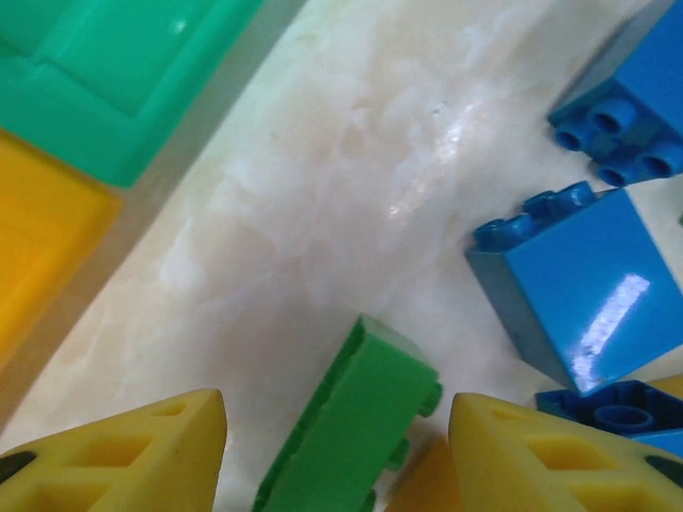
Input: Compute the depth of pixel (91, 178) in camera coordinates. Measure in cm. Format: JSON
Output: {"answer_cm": 9.2}
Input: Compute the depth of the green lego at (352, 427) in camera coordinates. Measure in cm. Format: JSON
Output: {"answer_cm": 10.1}
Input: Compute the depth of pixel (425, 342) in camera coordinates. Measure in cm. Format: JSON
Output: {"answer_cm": 12.7}
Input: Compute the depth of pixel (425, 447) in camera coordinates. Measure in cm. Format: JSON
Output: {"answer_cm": 12.8}
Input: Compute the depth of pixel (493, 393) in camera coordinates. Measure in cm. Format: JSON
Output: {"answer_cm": 12.7}
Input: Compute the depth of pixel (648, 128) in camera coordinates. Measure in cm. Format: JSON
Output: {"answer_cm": 9.8}
